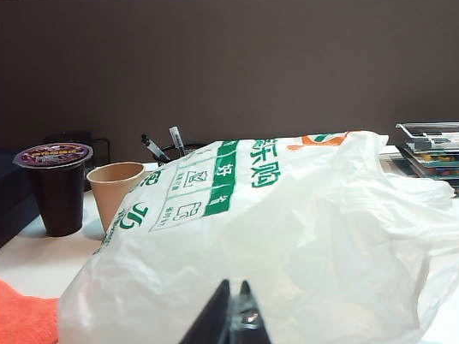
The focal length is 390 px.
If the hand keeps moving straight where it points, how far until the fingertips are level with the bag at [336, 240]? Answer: 140mm
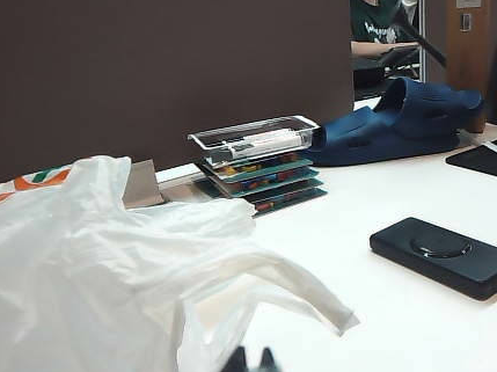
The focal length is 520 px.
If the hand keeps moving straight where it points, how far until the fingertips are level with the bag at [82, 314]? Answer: 123mm
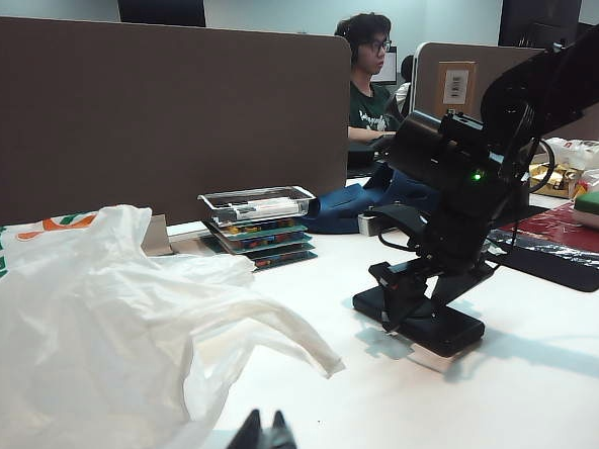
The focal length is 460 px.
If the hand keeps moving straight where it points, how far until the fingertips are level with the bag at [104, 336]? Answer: 129mm
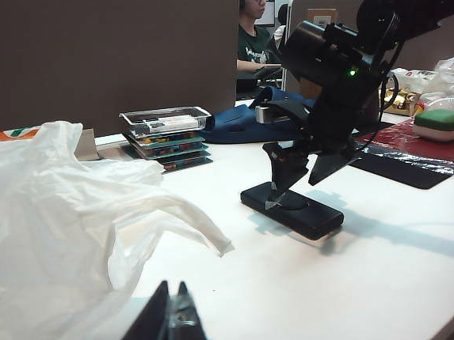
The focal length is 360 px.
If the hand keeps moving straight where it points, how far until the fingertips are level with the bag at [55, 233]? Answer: 124mm
